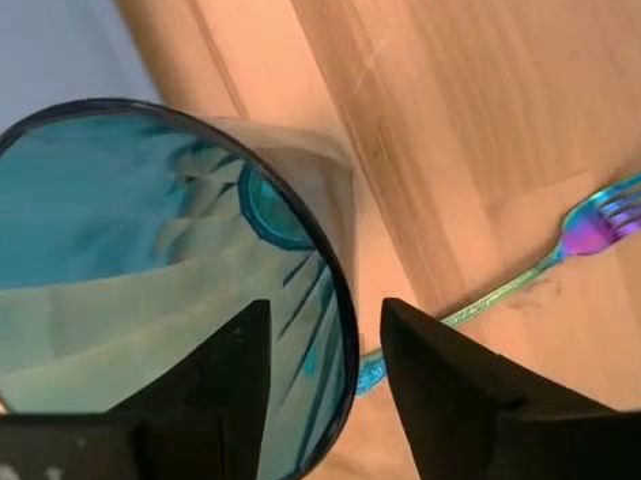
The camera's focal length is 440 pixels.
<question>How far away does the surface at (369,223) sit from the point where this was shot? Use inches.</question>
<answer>Approx. 9.1 inches.</answer>
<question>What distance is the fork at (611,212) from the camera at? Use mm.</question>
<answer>Approx. 210 millimeters.</answer>
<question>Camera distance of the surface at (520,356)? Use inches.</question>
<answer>Approx. 9.3 inches.</answer>
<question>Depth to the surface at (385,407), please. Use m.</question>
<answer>Approx. 0.259 meters.</answer>
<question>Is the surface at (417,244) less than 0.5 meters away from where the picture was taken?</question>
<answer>Yep.</answer>
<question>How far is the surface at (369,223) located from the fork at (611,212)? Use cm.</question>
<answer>Approx. 10.9 centimeters.</answer>
